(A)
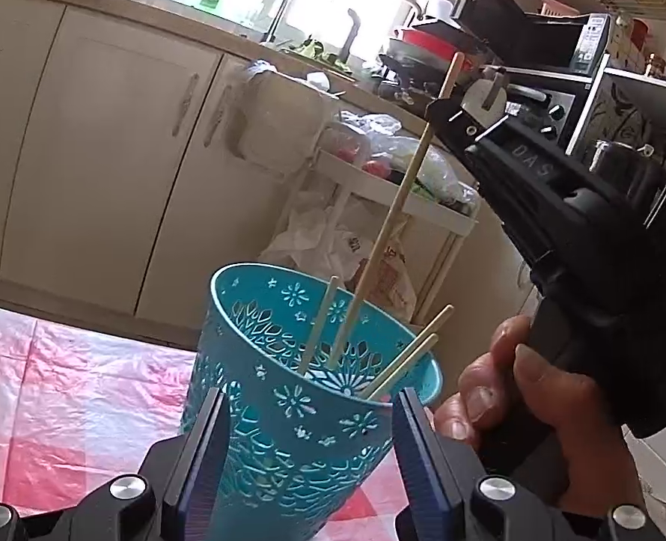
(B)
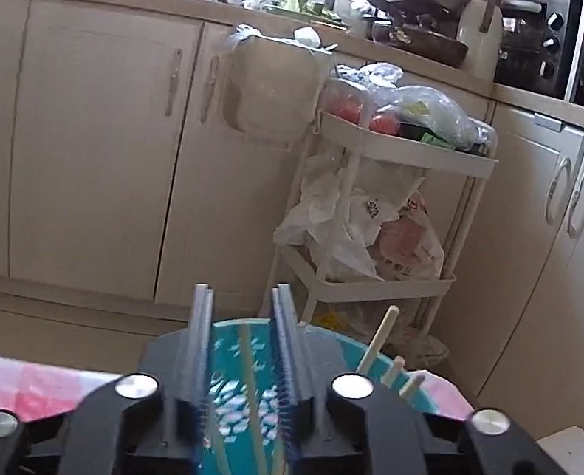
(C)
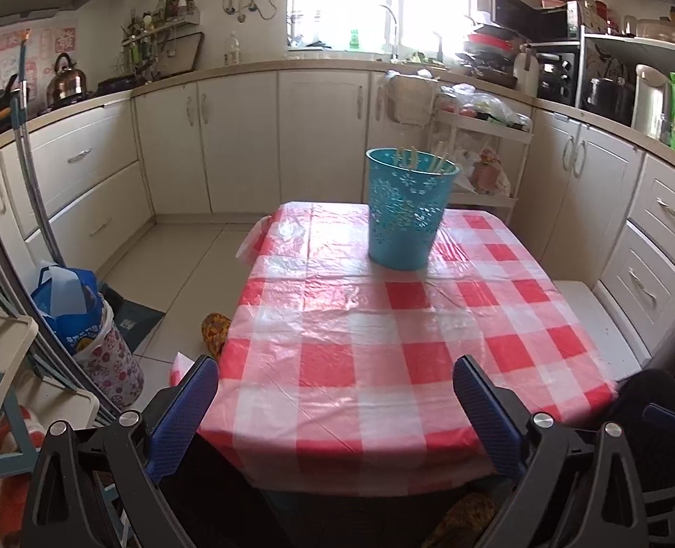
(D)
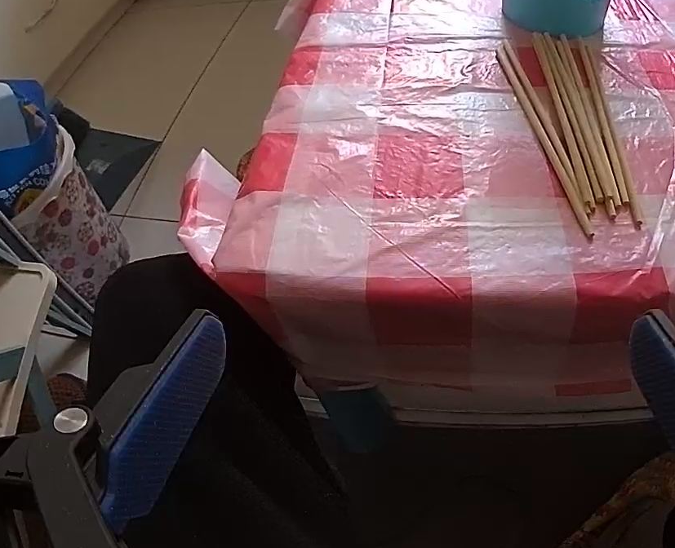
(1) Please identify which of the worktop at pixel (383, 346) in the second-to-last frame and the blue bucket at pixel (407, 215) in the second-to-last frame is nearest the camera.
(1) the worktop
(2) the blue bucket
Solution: (1)
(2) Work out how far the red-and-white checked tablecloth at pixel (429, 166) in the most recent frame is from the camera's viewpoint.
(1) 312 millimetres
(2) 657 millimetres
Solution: (1)
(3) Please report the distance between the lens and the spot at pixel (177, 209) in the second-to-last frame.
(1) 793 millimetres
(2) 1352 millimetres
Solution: (2)
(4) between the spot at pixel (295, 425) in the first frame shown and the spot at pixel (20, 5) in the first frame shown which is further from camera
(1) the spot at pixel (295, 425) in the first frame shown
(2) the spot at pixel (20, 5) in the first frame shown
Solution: (2)
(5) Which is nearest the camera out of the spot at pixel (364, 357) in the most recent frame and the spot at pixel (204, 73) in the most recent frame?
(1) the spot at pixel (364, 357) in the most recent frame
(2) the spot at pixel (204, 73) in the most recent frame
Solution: (1)
